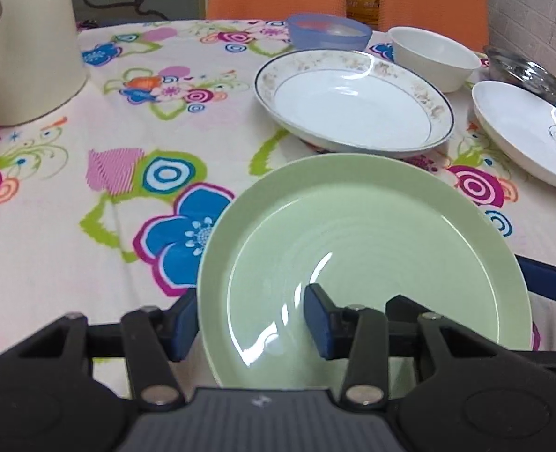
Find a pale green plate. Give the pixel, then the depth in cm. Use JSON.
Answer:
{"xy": [366, 234], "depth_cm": 18.1}

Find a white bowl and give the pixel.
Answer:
(431, 58)

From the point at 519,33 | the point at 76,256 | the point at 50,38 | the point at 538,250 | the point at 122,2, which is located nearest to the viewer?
the point at 76,256

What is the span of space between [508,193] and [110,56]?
1.534 feet

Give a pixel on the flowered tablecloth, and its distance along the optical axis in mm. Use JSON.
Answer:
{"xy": [66, 225], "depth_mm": 199}

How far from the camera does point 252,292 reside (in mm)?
159

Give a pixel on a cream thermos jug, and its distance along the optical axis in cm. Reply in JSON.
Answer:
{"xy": [19, 28], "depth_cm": 20.6}

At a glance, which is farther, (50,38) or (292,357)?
(50,38)

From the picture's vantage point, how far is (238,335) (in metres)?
0.15

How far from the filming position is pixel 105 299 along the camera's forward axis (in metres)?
0.17

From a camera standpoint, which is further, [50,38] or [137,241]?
[50,38]

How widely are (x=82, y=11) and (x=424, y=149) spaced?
5.434 feet

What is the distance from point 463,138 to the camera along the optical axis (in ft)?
0.95

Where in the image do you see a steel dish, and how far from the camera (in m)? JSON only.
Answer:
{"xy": [525, 72], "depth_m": 0.376}

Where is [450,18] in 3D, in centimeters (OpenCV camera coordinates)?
(50.5, -58.7, 78.4)

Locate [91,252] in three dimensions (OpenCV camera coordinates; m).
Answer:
(-0.111, 0.017, 0.188)

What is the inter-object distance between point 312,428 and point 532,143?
39.5 cm

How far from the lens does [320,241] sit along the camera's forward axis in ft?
0.57

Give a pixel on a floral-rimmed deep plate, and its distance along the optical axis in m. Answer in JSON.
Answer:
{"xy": [352, 103], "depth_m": 0.308}

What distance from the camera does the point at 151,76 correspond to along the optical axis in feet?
1.09

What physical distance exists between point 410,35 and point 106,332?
0.44 metres

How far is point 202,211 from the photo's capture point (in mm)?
215

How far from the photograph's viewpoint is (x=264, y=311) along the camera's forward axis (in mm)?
157
